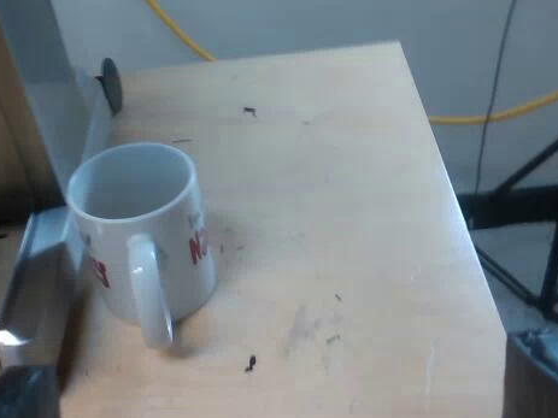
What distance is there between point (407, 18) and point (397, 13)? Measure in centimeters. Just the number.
2
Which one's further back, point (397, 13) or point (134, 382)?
point (397, 13)
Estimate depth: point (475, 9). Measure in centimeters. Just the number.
124
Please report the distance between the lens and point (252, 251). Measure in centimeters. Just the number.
55
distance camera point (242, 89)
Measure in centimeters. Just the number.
72
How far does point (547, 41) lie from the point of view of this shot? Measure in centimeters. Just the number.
129
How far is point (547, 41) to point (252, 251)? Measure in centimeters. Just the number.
94
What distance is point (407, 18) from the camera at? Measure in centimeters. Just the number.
125
